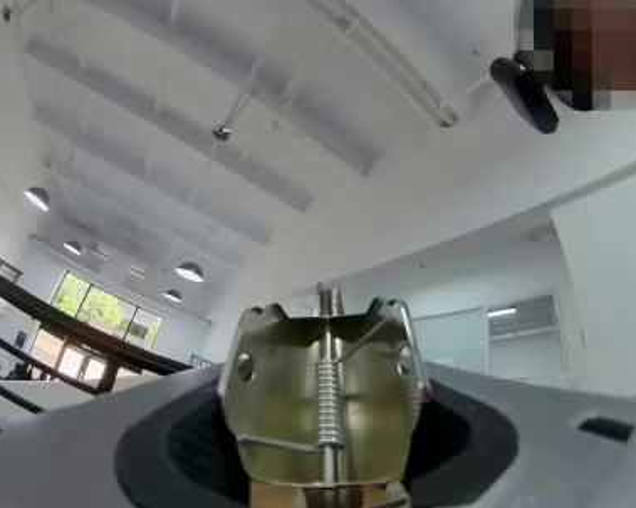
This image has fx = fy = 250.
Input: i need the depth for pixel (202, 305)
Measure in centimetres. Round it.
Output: 698
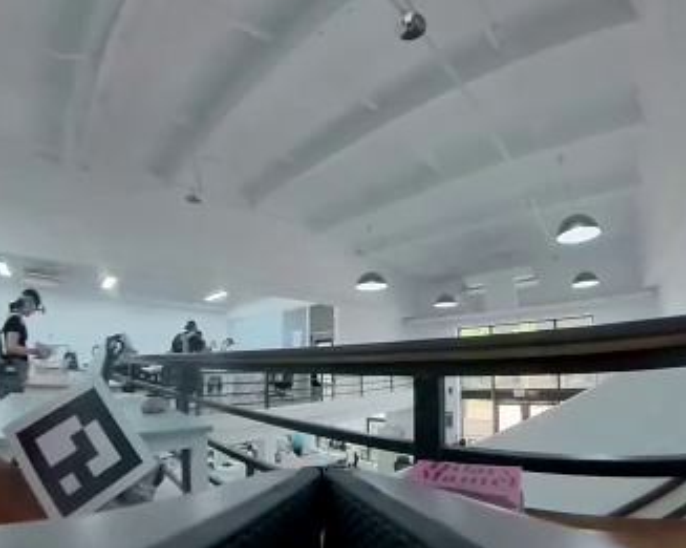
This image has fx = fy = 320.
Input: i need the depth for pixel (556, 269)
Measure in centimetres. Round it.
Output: 576
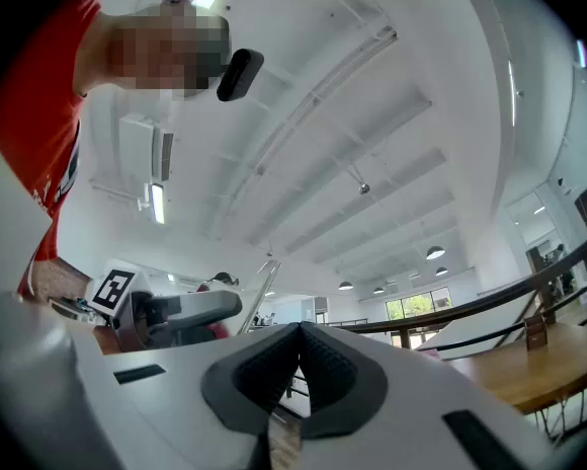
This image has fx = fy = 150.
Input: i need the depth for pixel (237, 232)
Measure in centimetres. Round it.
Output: 428
